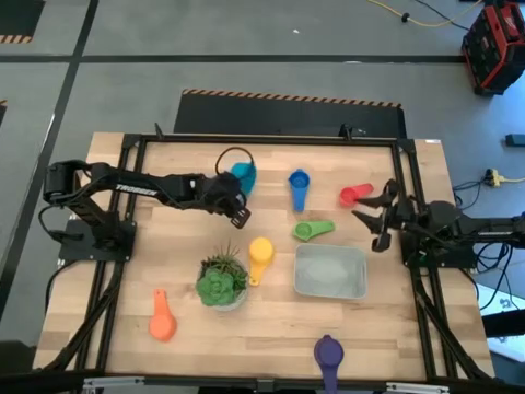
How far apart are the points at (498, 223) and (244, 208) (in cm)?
64.0
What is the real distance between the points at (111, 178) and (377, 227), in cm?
61.2
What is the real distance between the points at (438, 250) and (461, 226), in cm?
9.4
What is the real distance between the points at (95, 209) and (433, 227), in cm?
79.7
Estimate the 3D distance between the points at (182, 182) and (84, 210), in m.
0.226
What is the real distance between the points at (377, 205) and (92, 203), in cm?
70.3
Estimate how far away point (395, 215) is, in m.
0.851
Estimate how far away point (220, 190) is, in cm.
82.7
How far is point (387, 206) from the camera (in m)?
0.887
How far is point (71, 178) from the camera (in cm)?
70.2
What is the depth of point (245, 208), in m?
0.922
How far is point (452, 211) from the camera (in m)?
0.790
